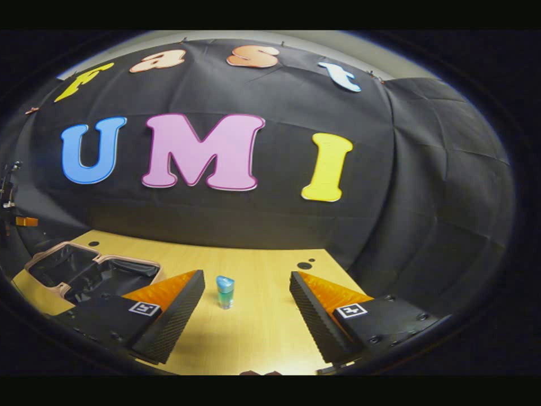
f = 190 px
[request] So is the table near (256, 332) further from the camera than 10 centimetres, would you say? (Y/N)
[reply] Y
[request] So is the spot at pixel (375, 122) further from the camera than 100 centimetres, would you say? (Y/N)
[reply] N
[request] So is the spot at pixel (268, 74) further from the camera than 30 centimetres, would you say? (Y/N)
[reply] Y
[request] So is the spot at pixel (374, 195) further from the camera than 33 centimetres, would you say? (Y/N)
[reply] Y
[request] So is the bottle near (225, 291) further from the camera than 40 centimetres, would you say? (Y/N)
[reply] N
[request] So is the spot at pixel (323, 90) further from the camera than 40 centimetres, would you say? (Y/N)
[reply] Y
